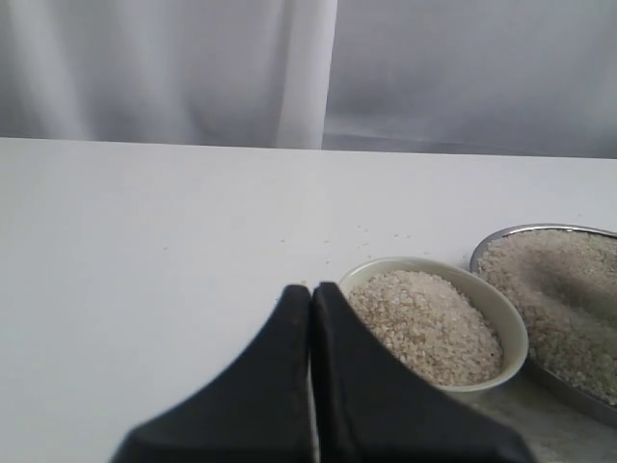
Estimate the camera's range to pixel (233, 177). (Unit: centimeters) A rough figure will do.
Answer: 58
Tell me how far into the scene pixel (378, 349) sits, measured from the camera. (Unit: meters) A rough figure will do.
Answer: 0.08
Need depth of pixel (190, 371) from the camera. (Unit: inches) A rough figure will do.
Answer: 13
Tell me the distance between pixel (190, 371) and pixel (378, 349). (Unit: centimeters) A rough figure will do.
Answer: 29
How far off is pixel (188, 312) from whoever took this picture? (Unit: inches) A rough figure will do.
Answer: 15
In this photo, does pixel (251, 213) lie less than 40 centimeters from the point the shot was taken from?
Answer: no
